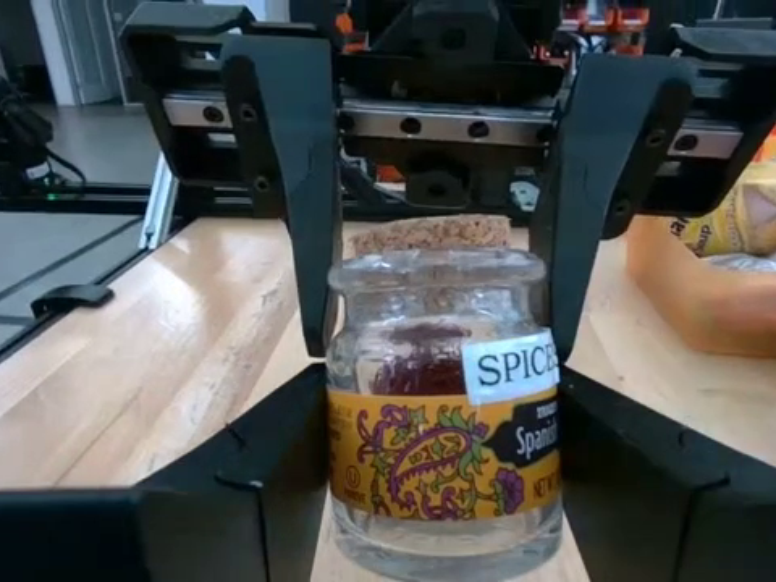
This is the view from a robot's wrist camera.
Operator: Please report the distance between the lens and the jar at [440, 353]. Report lengths in m. Number only.
Robot: 0.081
Operator: gripper-frame offset to the cork stopper at [463, 231]? Report lengths in m.
Robot: 0.003 right, 0.034 up, 0.009 back
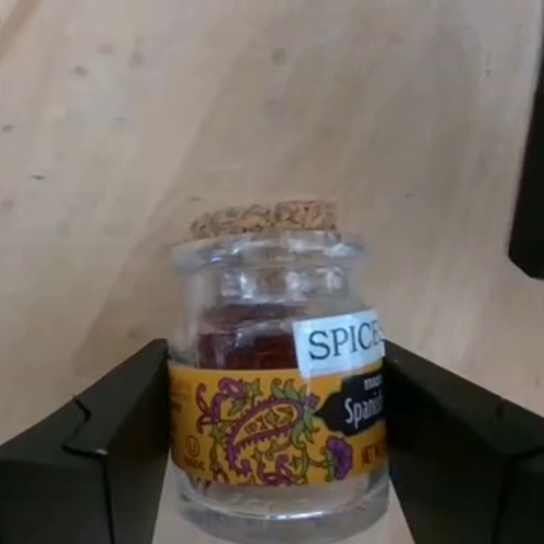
Operator: Please report the distance between the lens and the cork stopper. Report lengths in m. Number only.
Robot: 0.093
